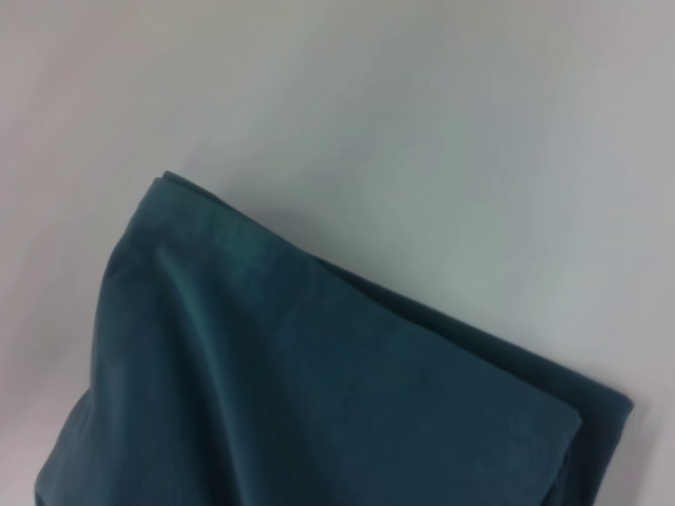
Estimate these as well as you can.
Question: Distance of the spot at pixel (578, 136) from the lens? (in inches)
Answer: 13.2

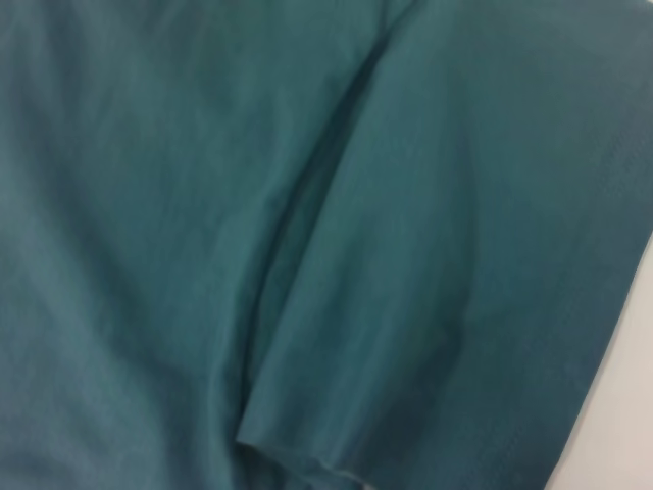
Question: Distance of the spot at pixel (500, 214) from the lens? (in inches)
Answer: 8.3

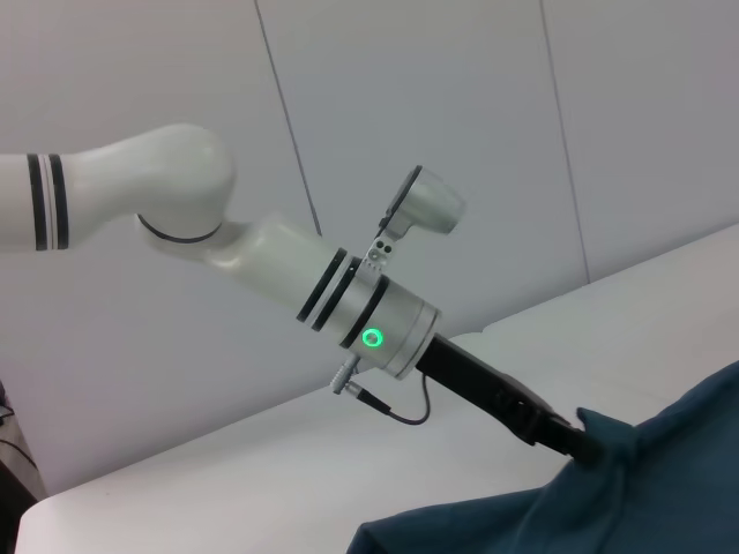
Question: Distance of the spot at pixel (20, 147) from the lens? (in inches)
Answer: 28.3

